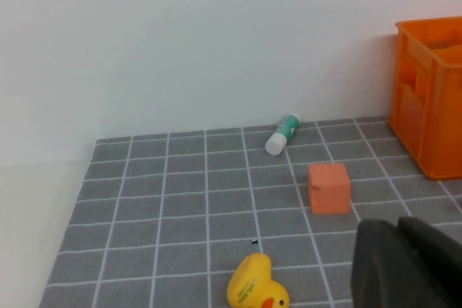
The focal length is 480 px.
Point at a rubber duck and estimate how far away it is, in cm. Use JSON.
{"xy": [253, 289], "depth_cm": 37.3}
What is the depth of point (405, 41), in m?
0.548
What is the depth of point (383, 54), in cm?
61.4
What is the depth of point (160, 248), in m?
0.471
